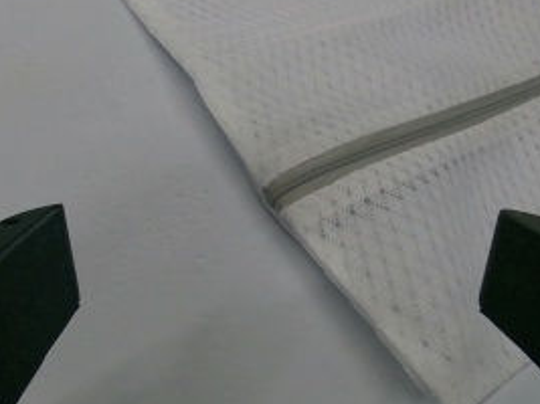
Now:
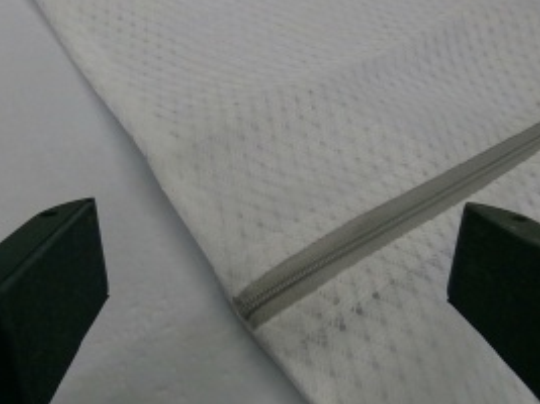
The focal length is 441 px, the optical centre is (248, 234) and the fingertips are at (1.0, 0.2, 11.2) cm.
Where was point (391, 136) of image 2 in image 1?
[402, 77]
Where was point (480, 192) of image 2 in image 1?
[476, 127]
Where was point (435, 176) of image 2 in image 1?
[438, 111]
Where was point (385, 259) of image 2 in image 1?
[391, 166]
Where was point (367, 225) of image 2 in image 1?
[377, 140]
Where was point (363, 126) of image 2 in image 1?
[378, 68]
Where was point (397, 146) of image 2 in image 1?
[406, 85]
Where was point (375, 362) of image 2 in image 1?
[378, 237]
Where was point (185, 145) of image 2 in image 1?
[226, 74]
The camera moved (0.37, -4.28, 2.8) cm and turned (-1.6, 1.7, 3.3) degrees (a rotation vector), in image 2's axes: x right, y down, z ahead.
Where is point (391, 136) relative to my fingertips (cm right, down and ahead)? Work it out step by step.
Same point in image 1: (402, 77)
Lens distortion: small
Without the rotation = (402, 77) rotated by (1.6, -1.7, -3.3) degrees = (379, 56)
Shift in y = 56 - 136 = -80 px
Pixels from centre = 56 - 234 = -178 px
Depth = (focal length · move down - pixels from centre · move ahead) / shift = (441 · (-4.28) - (-178) · 2.8) / (-80) = (-1887.48 - (-498.4)) / (-80) = -1389.08 / (-80) = 17.4 cm
Right of the camera = (x - centre x) · depth / focal length = (391 - 248) · 17.4 / 441 = 5.6 cm
Down from the camera = (y - centre y) · depth / focal length = (136 - 234) · 17.4 / 441 = -3.9 cm
Offset = (right, down, depth) - fingertips = (5.6, -3.9, 17.4) - (1.0, 0.2, 11.2) = (4.6, -4.1, 6.2) cm
Is that point where the fingertips would close? no
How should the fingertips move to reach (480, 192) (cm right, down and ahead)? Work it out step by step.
Same point in image 1: (476, 127)
Lens distortion: small
Without the rotation = (476, 127) rotated by (1.6, -1.7, -3.3) degrees = (455, 103)
Shift in y = 103 - 192 = -89 px
Pixels from centre = 103 - 234 = -131 px
Depth = (focal length · move down - pixels from centre · move ahead) / shift = (441 · (-4.28) - (-131) · 2.8) / (-89) = (-1887.48 - (-366.8)) / (-89) = -1520.68 / (-89) = 17.1 cm
Right of the camera = (x - centre x) · depth / focal length = (480 - 248) · 17.1 / 441 = 9.0 cm
Down from the camera = (y - centre y) · depth / focal length = (192 - 234) · 17.1 / 441 = -1.6 cm
Offset = (right, down, depth) - fingertips = (9.0, -1.6, 17.1) - (1.0, 0.2, 11.2) = (8.0, -1.8, 5.9) cm
Is that point where the fingertips would close? no
